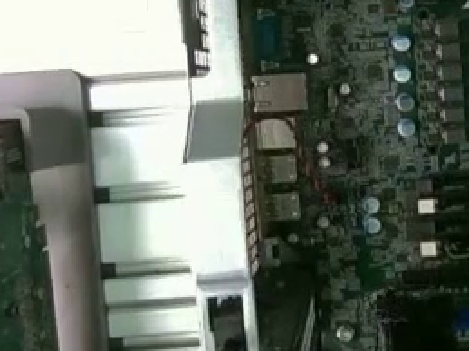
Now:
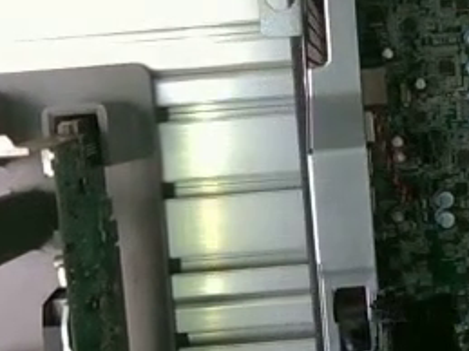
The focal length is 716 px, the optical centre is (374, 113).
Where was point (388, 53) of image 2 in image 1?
[313, 58]
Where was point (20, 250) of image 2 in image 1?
out of view
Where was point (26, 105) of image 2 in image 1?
out of view
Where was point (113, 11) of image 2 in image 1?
[44, 16]
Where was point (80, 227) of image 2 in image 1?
out of view
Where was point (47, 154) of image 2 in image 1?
out of view
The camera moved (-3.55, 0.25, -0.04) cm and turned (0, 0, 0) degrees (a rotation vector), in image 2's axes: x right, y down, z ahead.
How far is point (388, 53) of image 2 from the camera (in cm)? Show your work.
In image 1: (313, 58)
Lens distortion: small
Without the rotation = (313, 58) rotated by (0, 0, 0) degrees = (313, 58)
Shift in x = 313 - 388 = -75 px
Pixels from centre = 313 - 374 = -61 px
Depth = (focal length * move right - pixels from centre * move ahead) / shift = (716 * (-3.55) - (-61) * (-0.04)) / (-75) = (-2541.8 - 2.44) / (-75) = -2544.24 / (-75) = 33.9 cm
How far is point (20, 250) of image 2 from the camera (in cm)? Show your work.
In image 1: out of view, so can't triangulate
Depth ≈ 34.2 cm
